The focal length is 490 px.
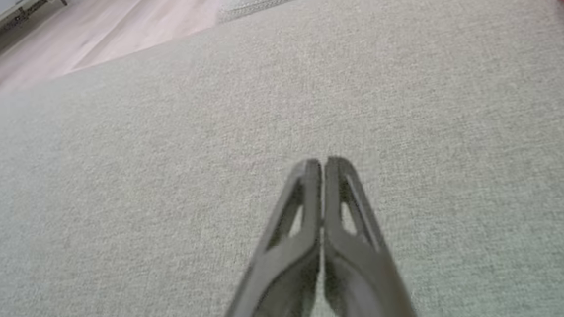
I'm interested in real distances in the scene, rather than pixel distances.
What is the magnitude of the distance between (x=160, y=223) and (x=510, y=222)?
162mm

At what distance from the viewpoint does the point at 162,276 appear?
22.3 cm

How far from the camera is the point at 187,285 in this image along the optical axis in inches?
8.41

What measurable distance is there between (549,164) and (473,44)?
0.330 ft

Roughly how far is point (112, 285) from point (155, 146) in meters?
0.098

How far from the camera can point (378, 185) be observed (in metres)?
0.211

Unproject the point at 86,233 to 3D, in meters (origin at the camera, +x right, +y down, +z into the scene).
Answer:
(-0.103, 0.039, 0.265)

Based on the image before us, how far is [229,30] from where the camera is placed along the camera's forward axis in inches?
17.28

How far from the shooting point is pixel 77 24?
248.2 cm

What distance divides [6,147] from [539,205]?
1.265ft

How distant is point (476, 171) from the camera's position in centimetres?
19.7

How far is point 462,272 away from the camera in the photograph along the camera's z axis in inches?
6.72

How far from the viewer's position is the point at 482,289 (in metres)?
0.164

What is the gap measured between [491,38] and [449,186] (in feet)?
0.368

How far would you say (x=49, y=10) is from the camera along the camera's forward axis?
10.054 ft

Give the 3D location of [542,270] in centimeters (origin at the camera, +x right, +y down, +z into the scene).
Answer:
(8.8, 3.8, 16.0)

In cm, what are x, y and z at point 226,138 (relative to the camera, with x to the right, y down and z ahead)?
(-3.1, -1.2, 27.9)
